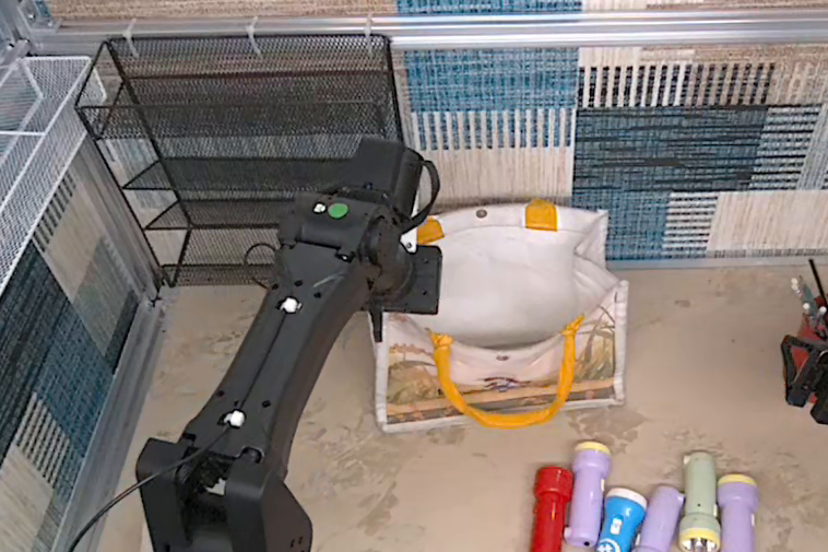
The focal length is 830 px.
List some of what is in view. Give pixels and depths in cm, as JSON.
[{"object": "purple flashlight", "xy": [737, 493], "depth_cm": 95.3}, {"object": "purple flashlight", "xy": [590, 459], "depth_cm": 98.9}, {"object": "white wire mesh basket", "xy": [8, 162], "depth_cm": 87.0}, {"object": "blue flashlight", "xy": [621, 528], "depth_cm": 92.6}]
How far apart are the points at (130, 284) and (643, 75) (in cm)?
79.9
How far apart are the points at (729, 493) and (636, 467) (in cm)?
11.7
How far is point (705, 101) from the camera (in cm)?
107.4
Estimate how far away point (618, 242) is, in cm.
124.9
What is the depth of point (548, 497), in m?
0.955
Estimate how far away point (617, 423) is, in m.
1.061
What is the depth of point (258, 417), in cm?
55.5
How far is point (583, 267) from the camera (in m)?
0.938
